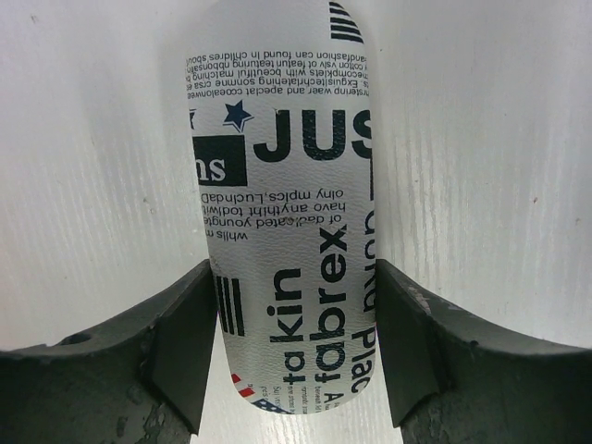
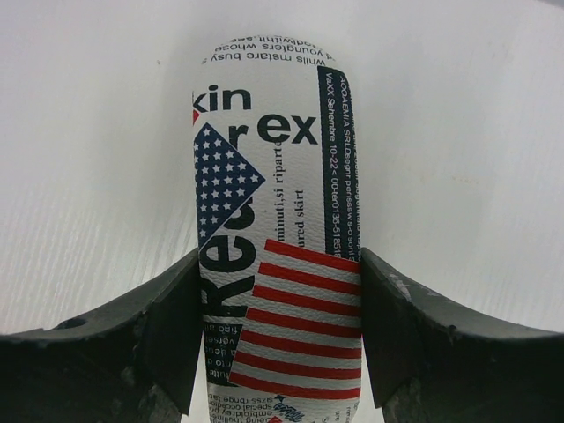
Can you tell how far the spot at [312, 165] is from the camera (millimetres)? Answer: About 118 mm.
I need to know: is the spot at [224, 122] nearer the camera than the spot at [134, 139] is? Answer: yes
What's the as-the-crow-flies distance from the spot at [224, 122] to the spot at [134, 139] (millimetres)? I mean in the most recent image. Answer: approx 54 mm
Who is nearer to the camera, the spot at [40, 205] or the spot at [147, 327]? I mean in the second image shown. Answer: Pretty sure it's the spot at [147, 327].
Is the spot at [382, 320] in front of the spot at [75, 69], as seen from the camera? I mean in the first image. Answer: yes
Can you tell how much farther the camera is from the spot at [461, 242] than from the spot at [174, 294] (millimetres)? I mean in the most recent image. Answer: 52 mm.
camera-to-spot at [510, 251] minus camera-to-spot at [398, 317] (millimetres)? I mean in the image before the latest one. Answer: 67 mm more distance.
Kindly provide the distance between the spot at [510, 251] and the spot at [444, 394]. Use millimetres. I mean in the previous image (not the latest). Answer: Somewhere around 126 mm.
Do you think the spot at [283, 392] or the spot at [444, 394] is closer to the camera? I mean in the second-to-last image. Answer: Looks like the spot at [444, 394].
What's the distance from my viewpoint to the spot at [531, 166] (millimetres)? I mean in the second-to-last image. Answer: Around 144 mm.
